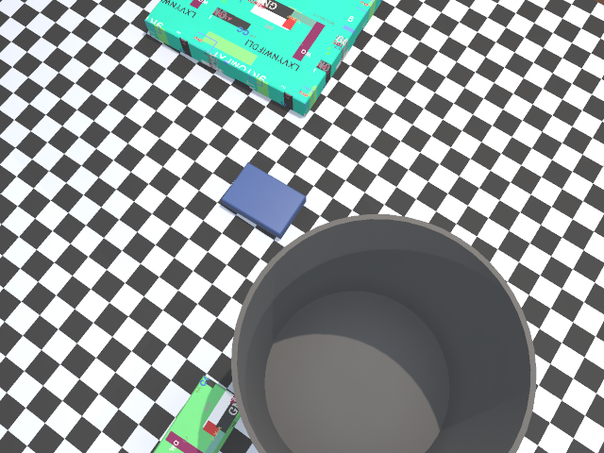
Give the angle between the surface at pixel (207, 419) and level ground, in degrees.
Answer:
0 degrees
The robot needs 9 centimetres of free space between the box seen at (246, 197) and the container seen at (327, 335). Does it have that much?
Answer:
no
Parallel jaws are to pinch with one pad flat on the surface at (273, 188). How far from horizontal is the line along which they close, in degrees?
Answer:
90 degrees
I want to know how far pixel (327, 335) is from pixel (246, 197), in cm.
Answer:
11 centimetres
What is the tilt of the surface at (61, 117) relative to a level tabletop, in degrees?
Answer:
0 degrees
